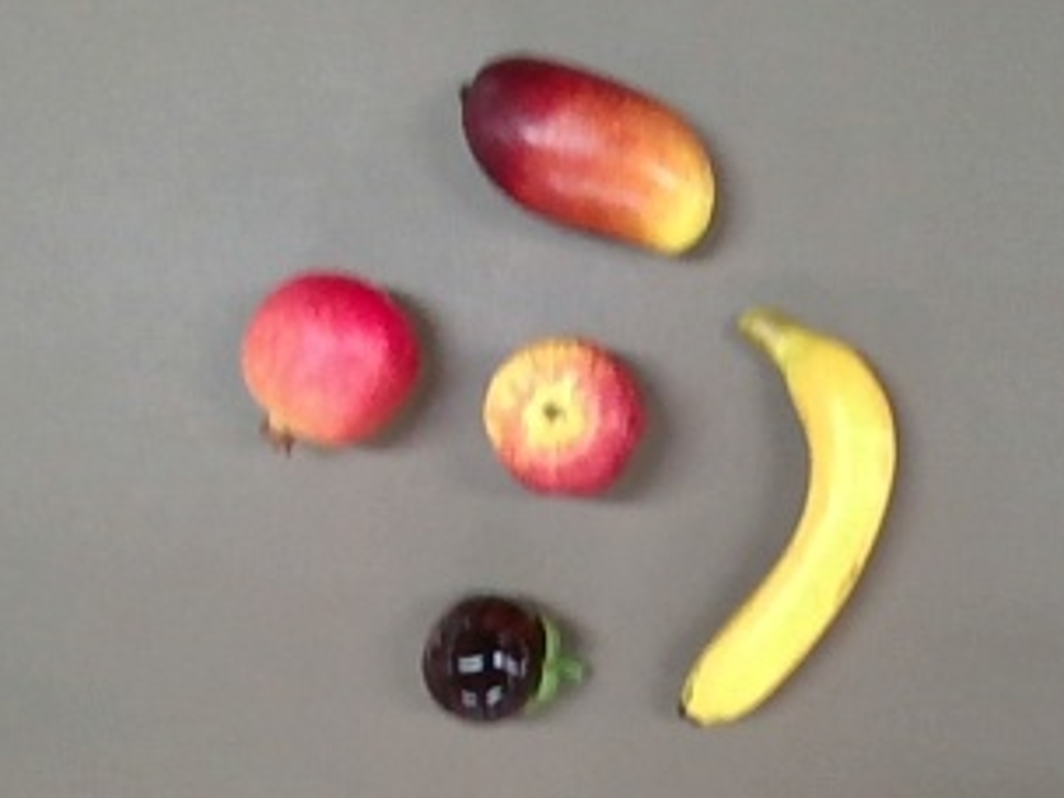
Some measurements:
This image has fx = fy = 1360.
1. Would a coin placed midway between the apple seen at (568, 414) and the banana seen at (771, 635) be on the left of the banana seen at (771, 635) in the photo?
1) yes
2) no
1) yes
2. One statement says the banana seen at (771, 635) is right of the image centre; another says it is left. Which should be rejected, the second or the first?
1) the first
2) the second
2) the second
